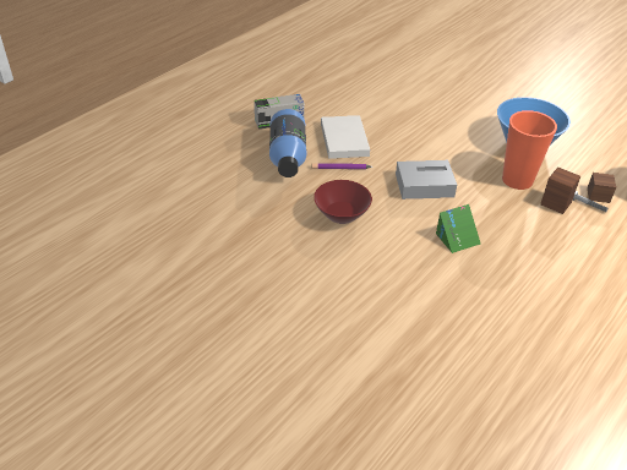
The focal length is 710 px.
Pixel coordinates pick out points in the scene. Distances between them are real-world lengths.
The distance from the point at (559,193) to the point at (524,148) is 3.2in.
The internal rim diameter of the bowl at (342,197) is 3.1in.
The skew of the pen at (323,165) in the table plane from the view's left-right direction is 0°.
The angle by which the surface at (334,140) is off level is 0°.
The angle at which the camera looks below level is 43°.
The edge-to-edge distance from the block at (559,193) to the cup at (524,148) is 0.9in.
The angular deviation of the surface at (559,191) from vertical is 0°.
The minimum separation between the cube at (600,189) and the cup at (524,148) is 3.0in.
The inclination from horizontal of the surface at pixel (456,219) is 43°.
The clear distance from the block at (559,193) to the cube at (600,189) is 1.1in.
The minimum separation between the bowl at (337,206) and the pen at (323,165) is 2.6in.
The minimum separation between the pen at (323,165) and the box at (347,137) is 0.8in.
